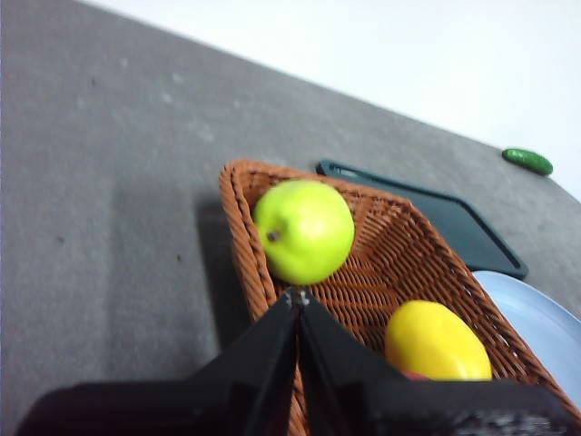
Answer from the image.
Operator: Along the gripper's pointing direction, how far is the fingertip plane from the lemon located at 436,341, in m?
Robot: Around 0.08 meters forward.
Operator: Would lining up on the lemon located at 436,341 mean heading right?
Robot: Yes
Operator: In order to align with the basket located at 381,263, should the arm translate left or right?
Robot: I'd say right.
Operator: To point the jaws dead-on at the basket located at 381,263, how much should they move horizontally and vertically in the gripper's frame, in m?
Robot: It's 0.08 meters right and 0.10 meters down.
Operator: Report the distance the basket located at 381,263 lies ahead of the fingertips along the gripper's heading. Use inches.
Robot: About 9 inches, forward only.
